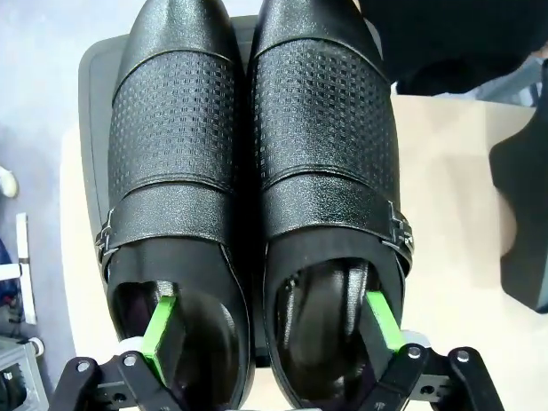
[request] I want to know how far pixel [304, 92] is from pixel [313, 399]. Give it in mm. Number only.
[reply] 137
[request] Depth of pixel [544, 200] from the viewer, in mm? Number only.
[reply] 227
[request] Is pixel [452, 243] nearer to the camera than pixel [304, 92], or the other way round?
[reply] pixel [304, 92]
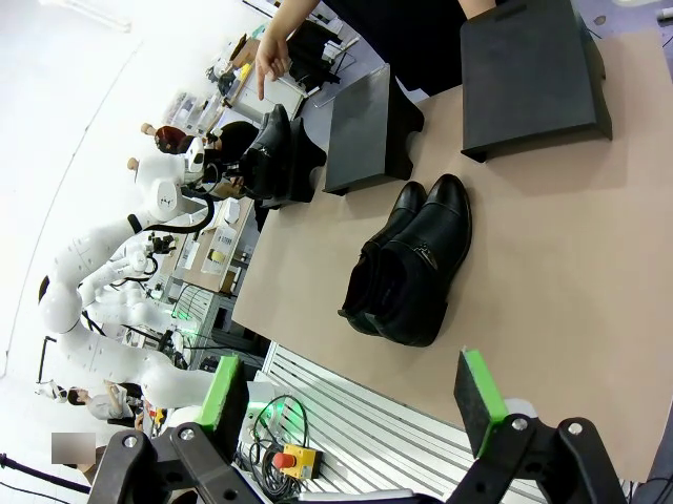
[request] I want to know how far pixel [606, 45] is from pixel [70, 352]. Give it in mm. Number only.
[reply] 1247
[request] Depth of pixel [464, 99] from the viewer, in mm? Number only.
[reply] 522
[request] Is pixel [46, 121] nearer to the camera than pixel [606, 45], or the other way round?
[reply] pixel [606, 45]
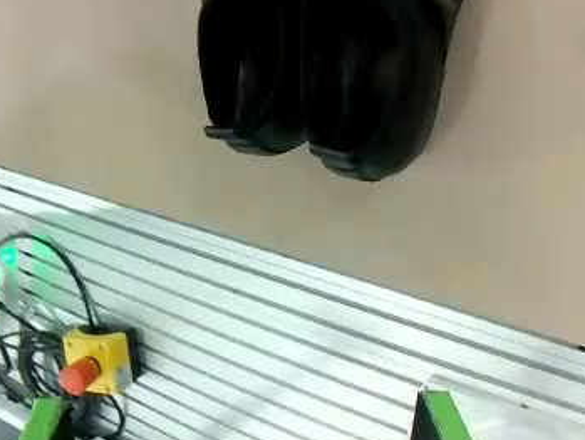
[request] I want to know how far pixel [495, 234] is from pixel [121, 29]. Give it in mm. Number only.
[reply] 343
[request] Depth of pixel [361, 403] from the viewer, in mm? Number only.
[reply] 611
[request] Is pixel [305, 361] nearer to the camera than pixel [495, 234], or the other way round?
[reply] pixel [495, 234]
